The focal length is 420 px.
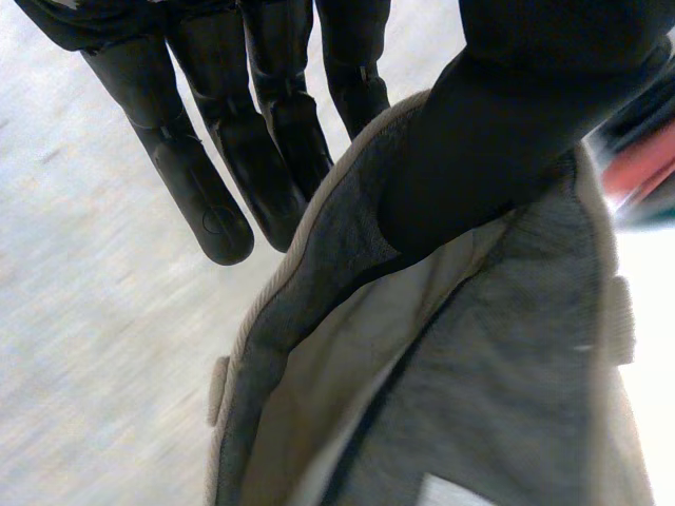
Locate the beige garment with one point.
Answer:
(506,357)

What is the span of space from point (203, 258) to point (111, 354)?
0.532 feet

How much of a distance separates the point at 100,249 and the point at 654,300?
632mm

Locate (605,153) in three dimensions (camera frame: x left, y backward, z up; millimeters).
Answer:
(-366, -562, 142)

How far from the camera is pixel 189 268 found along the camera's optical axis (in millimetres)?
556

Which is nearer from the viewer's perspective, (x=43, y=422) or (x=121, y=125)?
(x=43, y=422)

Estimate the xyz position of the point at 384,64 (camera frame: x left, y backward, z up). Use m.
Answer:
(-0.081, -0.731, 0.340)

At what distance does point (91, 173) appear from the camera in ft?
1.712

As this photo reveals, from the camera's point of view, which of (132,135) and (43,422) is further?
(132,135)

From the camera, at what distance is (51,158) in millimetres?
506

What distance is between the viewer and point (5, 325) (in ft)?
1.533

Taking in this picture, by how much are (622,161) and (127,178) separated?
2.145 feet

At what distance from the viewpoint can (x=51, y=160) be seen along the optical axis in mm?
505

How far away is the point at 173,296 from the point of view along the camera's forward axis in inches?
21.40

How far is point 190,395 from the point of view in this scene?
1.759ft

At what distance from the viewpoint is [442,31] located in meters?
0.798

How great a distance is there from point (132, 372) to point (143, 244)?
16.3 cm
